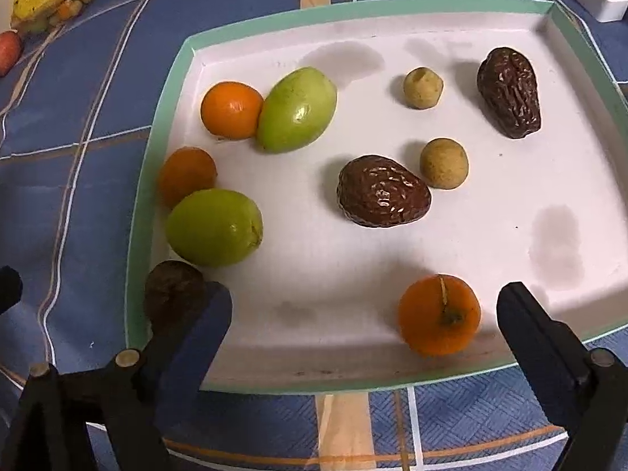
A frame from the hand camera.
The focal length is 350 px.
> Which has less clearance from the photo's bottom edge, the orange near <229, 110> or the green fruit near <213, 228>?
the green fruit
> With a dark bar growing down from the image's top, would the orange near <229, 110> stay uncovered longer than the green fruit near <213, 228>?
no
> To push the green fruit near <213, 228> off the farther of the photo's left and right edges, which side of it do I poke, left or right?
left
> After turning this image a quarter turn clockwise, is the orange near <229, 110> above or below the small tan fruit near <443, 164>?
above
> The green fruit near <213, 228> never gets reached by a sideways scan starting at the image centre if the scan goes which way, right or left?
right
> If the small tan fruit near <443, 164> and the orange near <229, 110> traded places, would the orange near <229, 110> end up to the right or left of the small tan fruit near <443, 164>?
right
